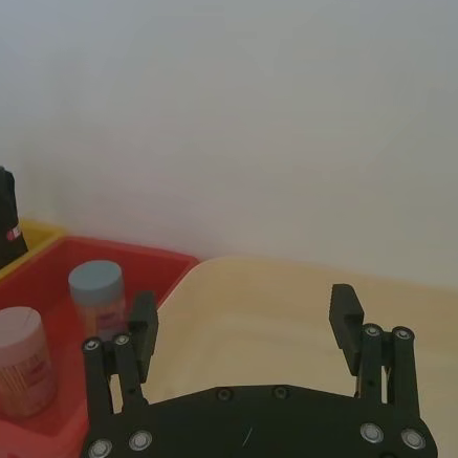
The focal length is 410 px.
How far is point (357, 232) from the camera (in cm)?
39.9
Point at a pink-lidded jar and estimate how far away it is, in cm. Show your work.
Position in the image: (9, 339)
Endpoints: (2, 309), (28, 415)
Apparent size = √((28 - 2)² + (415 - 309)²) = 109 px
Actual size ≈ 9.1 cm
Distance = focal length × actual size / apparent size = 410 × 9.1 / 109 = 34.2 cm
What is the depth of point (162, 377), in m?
0.37
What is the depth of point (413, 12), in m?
0.31
